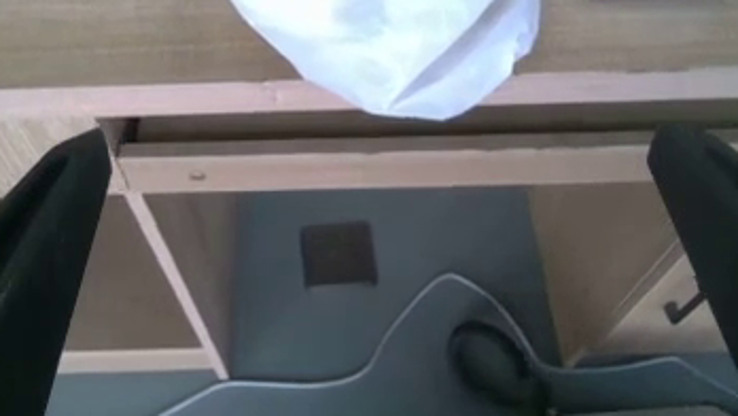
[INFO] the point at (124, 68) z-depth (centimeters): 40.7
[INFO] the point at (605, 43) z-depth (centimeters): 43.5
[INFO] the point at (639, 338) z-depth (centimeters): 97.7
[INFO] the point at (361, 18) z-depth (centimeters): 34.8
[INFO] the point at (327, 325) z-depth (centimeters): 107.3
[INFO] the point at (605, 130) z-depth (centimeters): 55.0
